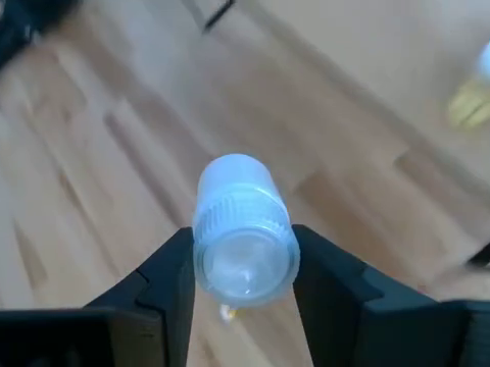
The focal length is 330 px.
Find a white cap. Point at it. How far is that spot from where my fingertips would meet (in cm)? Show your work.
Where the fingertips would meet: pixel (243, 239), depth ≈ 10.9 cm
White cap: pixel (247, 254), depth ≈ 8.8 cm
Ahead = object depth − fingertip depth = 8.8 − 10.9 = -2.1 cm
Right of the fingertips ≈ -0.1 cm
Down from the fingertips ≈ 0.0 cm
Straight-line distance = √(ahead² + right² + down²) = √((-2.1)² + (-0.1)² + 0.0²) = 2.1 cm
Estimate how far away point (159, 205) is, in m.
0.406
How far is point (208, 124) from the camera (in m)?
0.408
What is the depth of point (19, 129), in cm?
50.7
